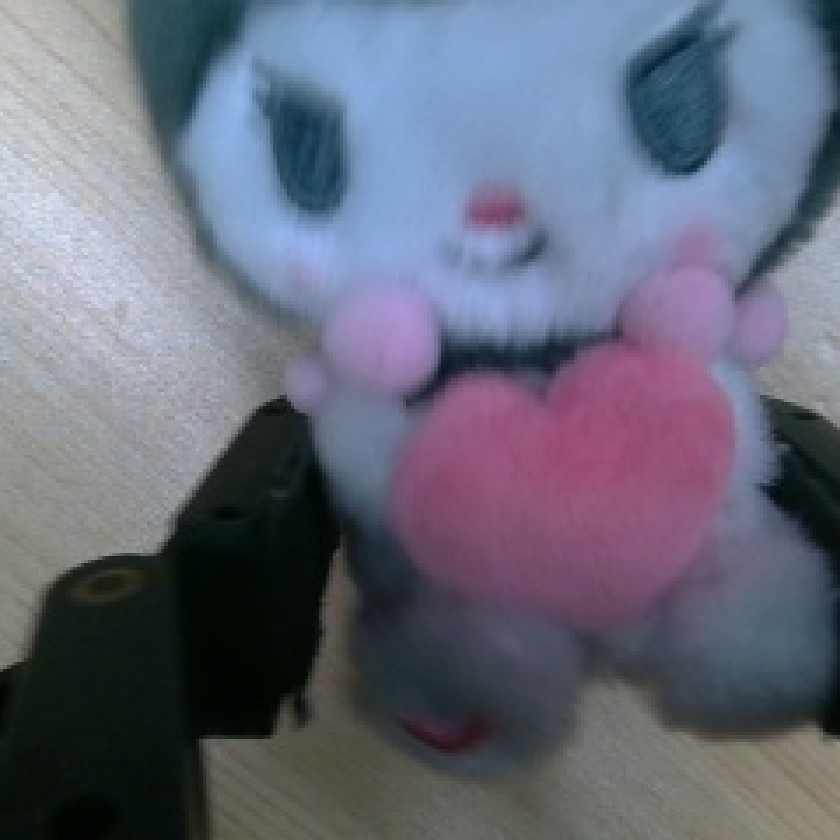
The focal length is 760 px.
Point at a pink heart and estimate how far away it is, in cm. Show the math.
Position in the image: (554, 495)
Opposite edges: (418, 433), (712, 514)
Apparent size = √((712 - 418)² + (514 - 433)²) = 305 px
Physical size ≈ 2.8 cm
Depth = focal length · physical size / apparent size = 760 · 2.8 / 305 = 7.0 cm
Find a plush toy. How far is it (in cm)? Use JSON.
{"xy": [509, 183], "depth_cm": 6.9}
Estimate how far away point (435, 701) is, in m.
0.077
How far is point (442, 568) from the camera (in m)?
0.071
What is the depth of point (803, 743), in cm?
12.6
